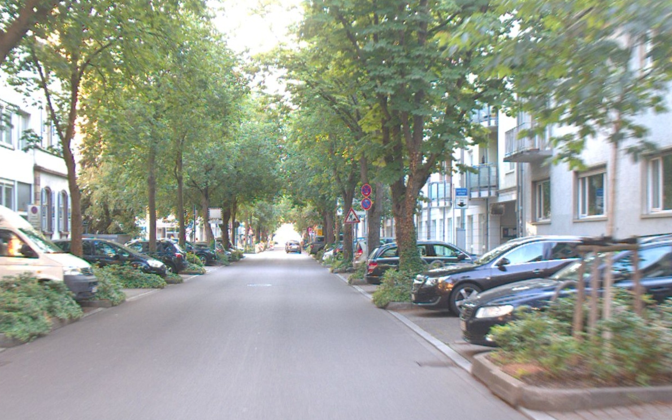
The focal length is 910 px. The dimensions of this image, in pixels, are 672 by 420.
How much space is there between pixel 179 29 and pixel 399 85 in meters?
5.01

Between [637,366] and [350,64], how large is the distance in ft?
54.1

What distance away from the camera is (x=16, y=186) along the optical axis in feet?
120

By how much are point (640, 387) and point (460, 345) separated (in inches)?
209

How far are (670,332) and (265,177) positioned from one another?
6041 cm

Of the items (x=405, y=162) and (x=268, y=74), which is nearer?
(x=405, y=162)

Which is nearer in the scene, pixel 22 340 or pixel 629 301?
pixel 629 301

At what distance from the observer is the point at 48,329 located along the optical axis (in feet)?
51.1

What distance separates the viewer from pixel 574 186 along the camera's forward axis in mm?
28967

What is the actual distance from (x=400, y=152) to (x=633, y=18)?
44.8ft

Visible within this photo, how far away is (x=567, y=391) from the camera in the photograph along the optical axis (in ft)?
27.2

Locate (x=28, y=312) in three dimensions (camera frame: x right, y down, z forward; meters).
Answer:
(-5.18, 1.65, 15.18)

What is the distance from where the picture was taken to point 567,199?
29658mm

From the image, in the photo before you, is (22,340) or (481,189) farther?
(481,189)

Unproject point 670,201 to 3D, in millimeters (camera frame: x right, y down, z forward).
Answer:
(7994, -189, 22065)

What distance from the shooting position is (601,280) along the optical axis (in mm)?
11623

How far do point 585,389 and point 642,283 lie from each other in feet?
12.3

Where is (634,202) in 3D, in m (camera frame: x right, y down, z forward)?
(7.70, -0.18, 23.77)

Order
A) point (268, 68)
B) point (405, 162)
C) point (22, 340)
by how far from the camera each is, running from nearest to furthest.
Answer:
point (22, 340) → point (405, 162) → point (268, 68)

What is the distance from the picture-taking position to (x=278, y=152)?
218 feet

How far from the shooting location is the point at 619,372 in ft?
28.9

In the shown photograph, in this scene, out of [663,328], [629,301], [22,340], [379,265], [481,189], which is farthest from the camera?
[481,189]

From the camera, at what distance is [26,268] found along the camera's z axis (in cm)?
1959
